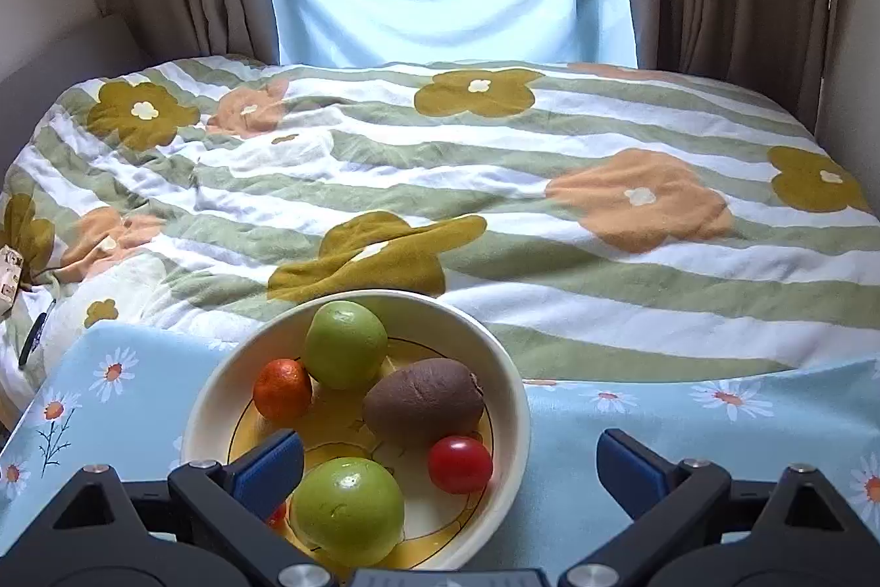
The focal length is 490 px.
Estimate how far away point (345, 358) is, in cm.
27.7
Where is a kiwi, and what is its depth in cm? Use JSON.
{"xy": [431, 400], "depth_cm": 25.2}
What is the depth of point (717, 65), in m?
1.05
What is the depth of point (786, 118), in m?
0.86
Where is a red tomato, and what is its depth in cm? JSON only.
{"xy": [460, 462], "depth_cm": 23.5}
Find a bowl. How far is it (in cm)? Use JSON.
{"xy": [445, 528], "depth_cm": 23.6}
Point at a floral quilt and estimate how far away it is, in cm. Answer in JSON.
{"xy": [628, 224], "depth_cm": 63.9}
